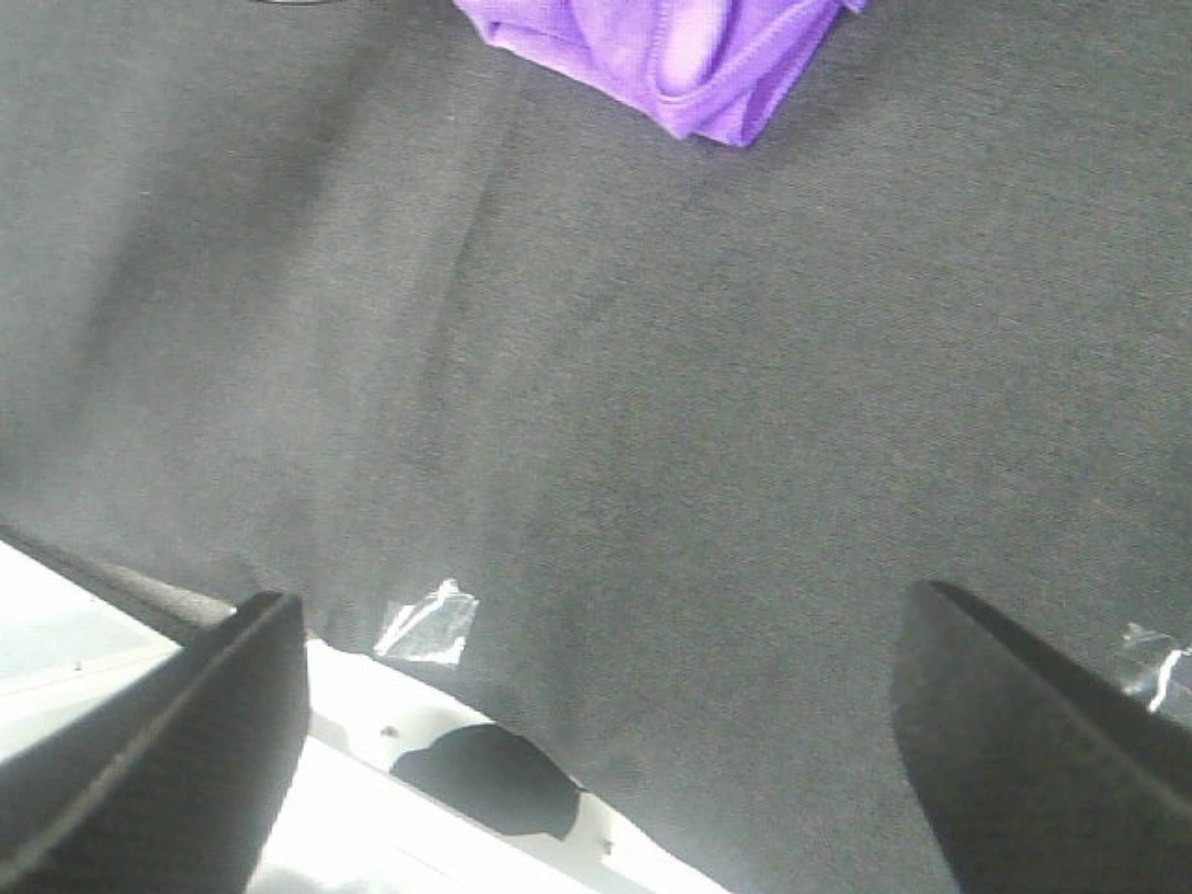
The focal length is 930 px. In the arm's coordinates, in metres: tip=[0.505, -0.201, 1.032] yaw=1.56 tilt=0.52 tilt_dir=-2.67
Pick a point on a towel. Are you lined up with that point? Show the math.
Towel: pixel (652, 47)
Spot straight below the gripper: (754, 549)
Error right in the image ~ -0.036 m
Error up in the image ~ 0.206 m
Image right, in the arm's axes = (cos(yaw), sin(yaw)) = (cos(1.56), sin(1.56)) = (0.011, 1.000)
Image up, in the arm's axes = (-sin(yaw), cos(yaw)) = (-1.000, 0.011)
Move = error right * image right + error up * image up = -0.036 * (0.011, 1.000) + 0.206 * (-1.000, 0.011) = (-0.206, -0.034) m
Goal = tip + move = (0.505, -0.201) + (-0.206, -0.034) = (0.299, -0.235) m
Distance to move = sqrt((-0.206)**2 + (-0.034)**2) = 0.209 m
Lined up (within 0.02 m)? 0.209 >= 0.02, so no
